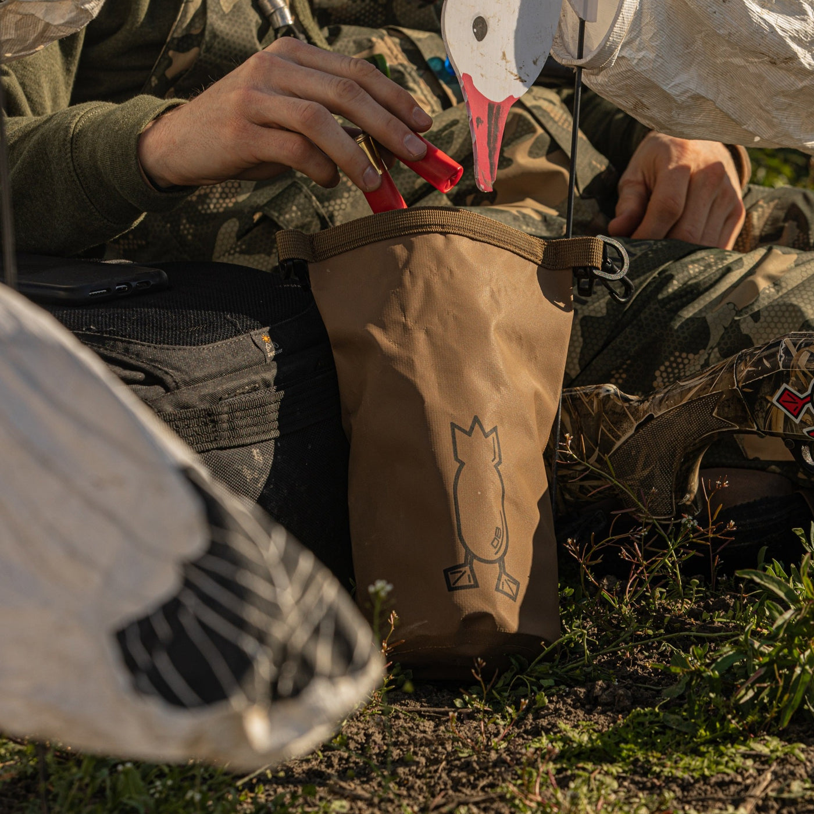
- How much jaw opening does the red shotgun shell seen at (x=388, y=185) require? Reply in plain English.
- The true width of the red shotgun shell seen at (x=388, y=185) is 2.3cm.
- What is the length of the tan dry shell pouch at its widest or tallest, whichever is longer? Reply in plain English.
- The true length of the tan dry shell pouch, not its pixel size, is 30.0cm.
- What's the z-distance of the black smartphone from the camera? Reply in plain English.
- The depth of the black smartphone is 85.7cm.
